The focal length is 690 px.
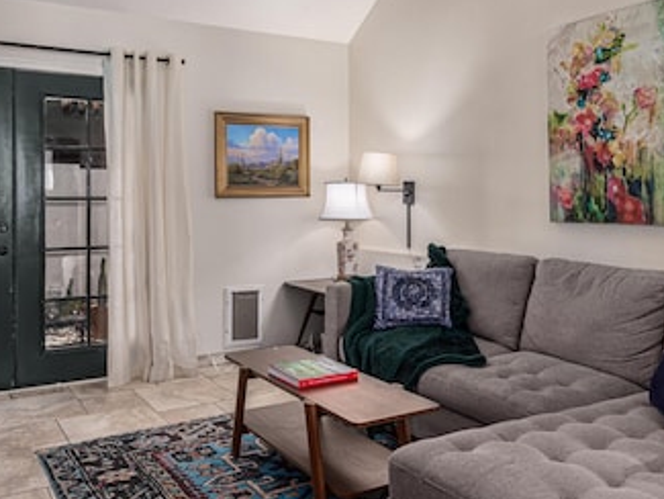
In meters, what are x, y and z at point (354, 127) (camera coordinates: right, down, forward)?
(0.17, -0.92, 5.15)

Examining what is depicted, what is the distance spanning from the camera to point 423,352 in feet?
10.7

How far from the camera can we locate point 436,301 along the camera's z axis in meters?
3.70

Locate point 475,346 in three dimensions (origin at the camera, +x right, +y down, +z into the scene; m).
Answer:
(0.69, 0.46, 3.42)

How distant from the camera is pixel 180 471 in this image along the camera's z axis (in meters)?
3.01

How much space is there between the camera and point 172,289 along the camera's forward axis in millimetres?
4420

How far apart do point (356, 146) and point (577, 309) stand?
2.39m

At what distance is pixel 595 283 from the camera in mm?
3225

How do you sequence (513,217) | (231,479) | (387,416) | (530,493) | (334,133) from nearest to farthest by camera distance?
(530,493) < (387,416) < (231,479) < (513,217) < (334,133)

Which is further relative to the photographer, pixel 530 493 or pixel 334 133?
pixel 334 133

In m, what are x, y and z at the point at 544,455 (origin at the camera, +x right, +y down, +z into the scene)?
(0.59, 0.57, 2.02)

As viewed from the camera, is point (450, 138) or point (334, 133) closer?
point (450, 138)

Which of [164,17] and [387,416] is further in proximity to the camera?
[164,17]

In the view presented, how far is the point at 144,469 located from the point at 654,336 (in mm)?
2221

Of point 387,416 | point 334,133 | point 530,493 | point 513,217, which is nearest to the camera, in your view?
point 530,493

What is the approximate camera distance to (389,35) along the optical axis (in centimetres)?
471

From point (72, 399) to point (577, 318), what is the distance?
2.81 metres

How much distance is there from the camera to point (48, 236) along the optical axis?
4.13 metres

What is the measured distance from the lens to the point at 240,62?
4692 mm

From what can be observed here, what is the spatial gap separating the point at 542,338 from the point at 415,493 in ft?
5.22

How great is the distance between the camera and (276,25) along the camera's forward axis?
15.5 ft

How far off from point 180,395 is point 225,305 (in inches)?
32.7

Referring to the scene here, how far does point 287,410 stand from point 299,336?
1.77 metres
